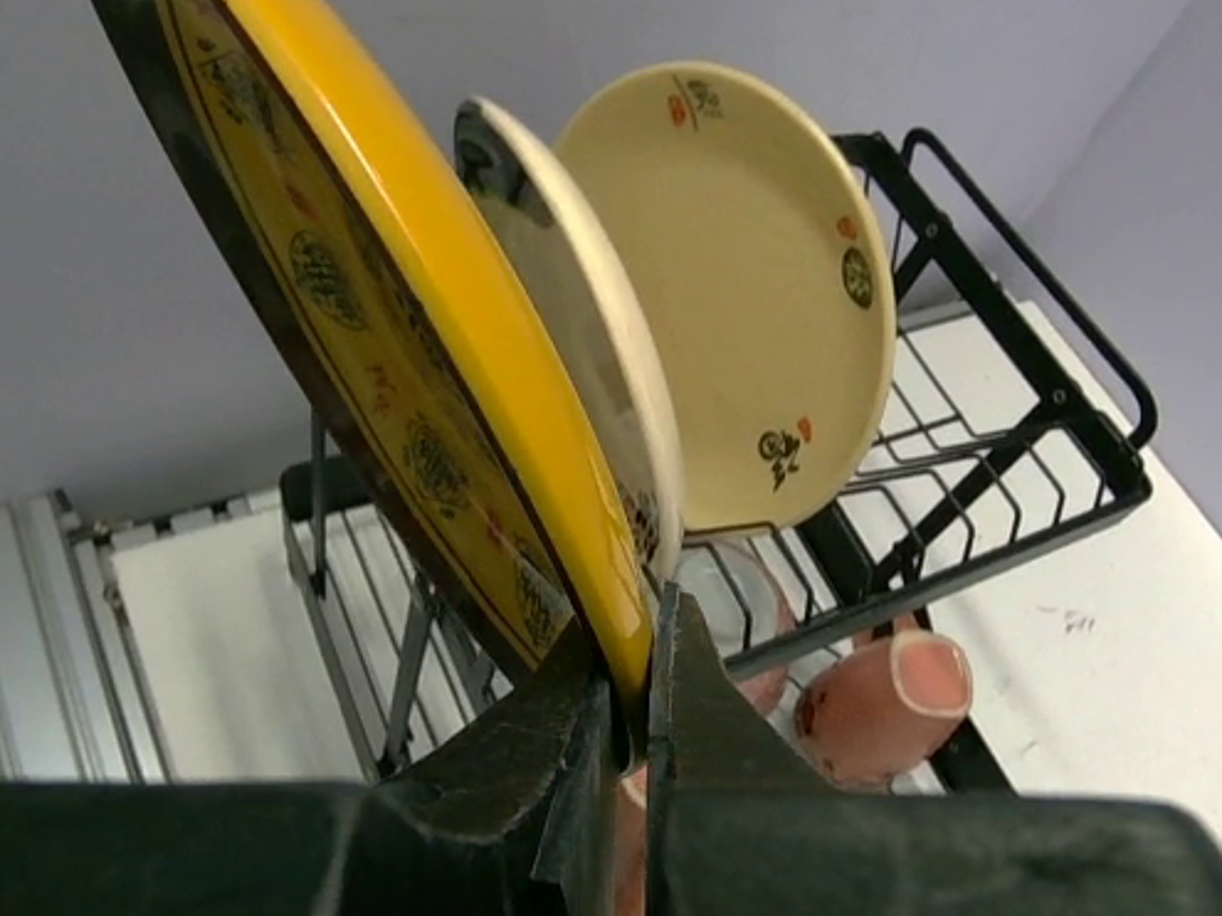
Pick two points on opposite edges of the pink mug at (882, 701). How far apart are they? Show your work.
Actual span: about 6.1 cm
Edge pixels: (851, 655), (923, 762)
Span in pixels = sqrt((923 - 851)^2 + (762 - 655)^2) = 129 px
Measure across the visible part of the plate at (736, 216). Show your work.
Actual span: about 13.9 cm
Edge pixels: (674, 63), (825, 505)
Span in pixels = sqrt((825 - 674)^2 + (505 - 63)^2) = 467 px
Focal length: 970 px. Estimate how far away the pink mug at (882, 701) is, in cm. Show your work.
Depth = focal length * actual span / span in pixels = 970 * 6.1 / 129 = 45.9 cm
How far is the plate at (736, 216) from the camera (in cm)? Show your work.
Depth = focal length * actual span / span in pixels = 970 * 13.9 / 467 = 28.9 cm
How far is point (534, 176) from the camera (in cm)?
23.0
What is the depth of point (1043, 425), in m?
0.398
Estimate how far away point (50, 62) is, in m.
0.321
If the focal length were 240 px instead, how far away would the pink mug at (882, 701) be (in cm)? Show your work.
Depth = focal length * actual span / span in pixels = 240 * 6.1 / 129 = 11.3 cm
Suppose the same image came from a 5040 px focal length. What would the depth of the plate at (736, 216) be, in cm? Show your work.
Depth = focal length * actual span / span in pixels = 5040 * 13.9 / 467 = 150.0 cm
